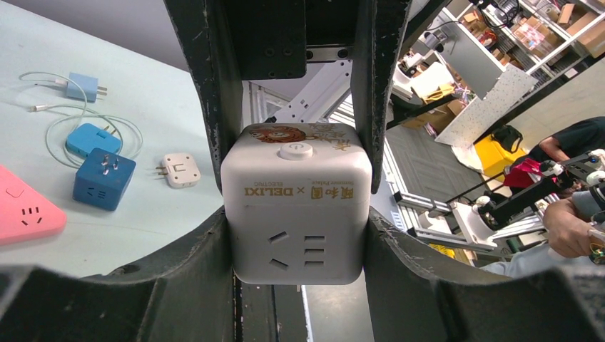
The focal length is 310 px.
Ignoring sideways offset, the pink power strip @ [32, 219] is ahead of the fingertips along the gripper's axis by 4.6 in.
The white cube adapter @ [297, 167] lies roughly 1.8 in from the fingertips.
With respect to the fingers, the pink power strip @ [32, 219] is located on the left.
